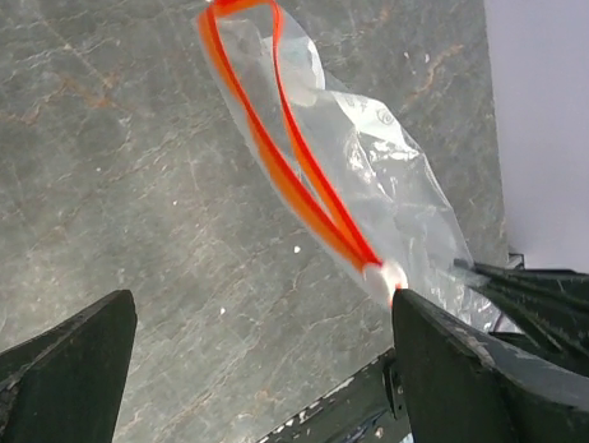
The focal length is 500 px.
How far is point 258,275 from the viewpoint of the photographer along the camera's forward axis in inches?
16.81

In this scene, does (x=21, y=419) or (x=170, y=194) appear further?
(x=170, y=194)

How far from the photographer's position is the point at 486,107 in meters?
0.750

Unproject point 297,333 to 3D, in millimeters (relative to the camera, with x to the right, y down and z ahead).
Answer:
(2, 104, 462)

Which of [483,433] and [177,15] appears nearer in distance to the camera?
[483,433]

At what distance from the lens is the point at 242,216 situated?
41.5cm

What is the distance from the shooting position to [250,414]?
1.380ft

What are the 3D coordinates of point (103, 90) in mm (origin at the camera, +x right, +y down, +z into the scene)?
(-128, -88, 329)

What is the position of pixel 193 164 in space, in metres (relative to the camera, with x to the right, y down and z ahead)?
(-0.078, -0.044, 0.380)

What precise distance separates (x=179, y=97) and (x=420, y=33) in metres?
0.368

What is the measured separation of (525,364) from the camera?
90 mm

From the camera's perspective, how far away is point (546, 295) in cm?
26.5

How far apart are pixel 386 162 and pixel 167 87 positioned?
0.190 metres

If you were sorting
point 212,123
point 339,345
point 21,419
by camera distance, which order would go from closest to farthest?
point 21,419 < point 212,123 < point 339,345

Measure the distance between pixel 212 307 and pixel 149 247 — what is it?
0.242ft

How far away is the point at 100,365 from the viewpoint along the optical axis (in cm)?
11.3

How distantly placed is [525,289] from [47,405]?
0.249 m

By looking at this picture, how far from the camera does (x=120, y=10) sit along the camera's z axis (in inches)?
13.28

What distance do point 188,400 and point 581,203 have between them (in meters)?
0.648

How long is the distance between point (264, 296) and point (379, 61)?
29.5cm

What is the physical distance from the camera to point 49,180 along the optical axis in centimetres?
30.2

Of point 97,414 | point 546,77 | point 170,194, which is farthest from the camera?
point 546,77

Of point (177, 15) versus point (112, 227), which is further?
point (177, 15)
